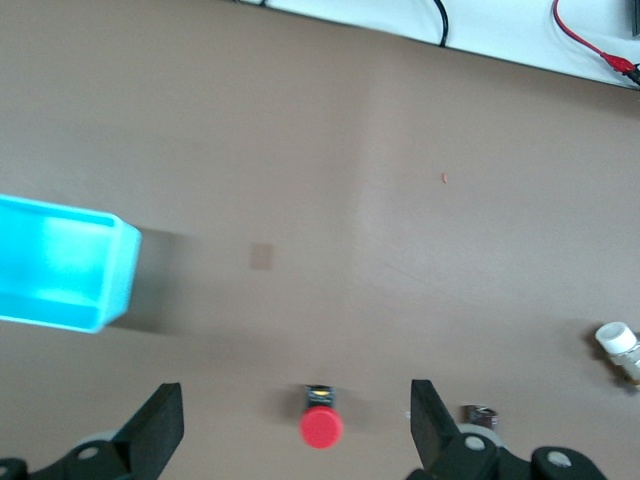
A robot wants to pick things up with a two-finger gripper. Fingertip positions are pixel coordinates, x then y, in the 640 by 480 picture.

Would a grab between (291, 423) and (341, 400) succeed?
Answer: Yes

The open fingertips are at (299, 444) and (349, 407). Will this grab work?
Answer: Yes

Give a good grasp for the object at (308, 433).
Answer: [[288, 423], [347, 411]]

